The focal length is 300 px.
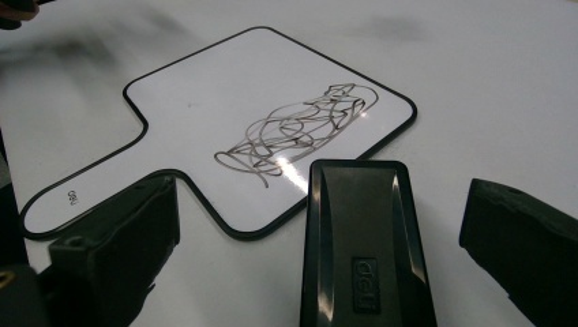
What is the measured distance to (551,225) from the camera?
6.4 centimetres

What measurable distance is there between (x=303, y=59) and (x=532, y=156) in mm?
187

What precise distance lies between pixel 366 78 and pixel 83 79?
0.882 ft

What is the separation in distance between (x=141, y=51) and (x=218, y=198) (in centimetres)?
22.7

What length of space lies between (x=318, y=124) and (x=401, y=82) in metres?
0.086

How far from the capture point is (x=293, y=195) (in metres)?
0.175

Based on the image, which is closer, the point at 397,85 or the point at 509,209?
the point at 509,209

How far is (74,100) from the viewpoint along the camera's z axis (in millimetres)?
268

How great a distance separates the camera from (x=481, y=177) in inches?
6.89

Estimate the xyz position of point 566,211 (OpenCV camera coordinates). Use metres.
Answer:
(0.148, 0.026, 0.157)

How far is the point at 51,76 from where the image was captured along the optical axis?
0.297 metres

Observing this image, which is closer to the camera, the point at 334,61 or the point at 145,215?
the point at 145,215

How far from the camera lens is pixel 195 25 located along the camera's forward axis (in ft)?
1.132

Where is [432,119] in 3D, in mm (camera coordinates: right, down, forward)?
(103, -31, 210)

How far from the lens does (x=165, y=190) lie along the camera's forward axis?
3.09 inches

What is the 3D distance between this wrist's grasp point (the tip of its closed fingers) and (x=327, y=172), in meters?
0.040

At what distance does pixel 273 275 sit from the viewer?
0.149 m

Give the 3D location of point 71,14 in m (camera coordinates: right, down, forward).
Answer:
(-0.296, -0.203, 0.401)

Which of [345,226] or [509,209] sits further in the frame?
[345,226]

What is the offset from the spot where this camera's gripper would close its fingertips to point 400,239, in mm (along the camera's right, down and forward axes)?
(39, 26, 13)

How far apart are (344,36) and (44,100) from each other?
0.958 feet

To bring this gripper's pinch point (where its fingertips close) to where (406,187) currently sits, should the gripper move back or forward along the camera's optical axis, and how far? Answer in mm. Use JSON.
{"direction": "forward", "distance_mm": 29}

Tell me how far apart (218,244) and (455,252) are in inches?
4.85

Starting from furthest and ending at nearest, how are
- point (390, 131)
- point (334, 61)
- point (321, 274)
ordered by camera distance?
point (334, 61), point (390, 131), point (321, 274)

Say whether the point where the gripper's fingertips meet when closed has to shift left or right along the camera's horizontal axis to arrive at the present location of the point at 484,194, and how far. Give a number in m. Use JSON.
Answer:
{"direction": "right", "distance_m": 0.045}

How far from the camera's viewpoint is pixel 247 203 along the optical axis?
0.175 m

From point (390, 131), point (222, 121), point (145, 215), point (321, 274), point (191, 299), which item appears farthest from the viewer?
point (222, 121)
